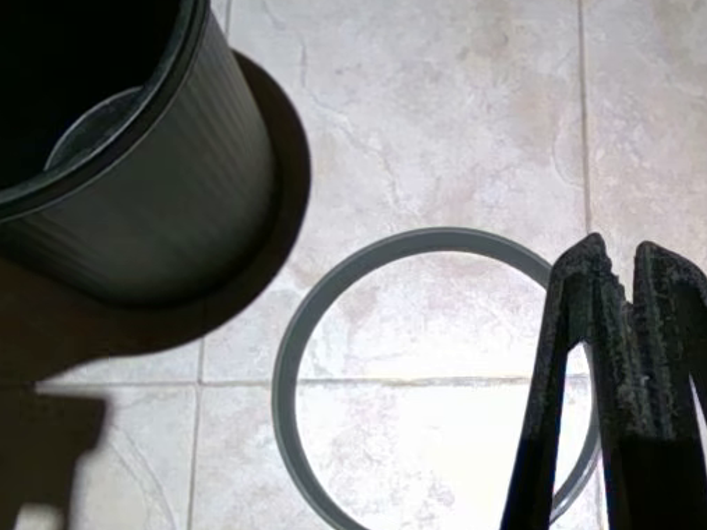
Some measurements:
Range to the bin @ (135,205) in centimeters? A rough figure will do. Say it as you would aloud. Fifty-eight centimetres
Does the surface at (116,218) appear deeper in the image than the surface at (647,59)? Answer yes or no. No
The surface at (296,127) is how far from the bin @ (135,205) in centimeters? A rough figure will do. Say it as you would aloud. Twenty-four centimetres
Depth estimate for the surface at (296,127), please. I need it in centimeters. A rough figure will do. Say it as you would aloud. Seventy-eight centimetres
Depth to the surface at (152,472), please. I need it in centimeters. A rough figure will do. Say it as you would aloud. Seventy-two centimetres
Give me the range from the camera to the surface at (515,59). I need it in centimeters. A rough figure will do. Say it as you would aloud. Seventy-six centimetres
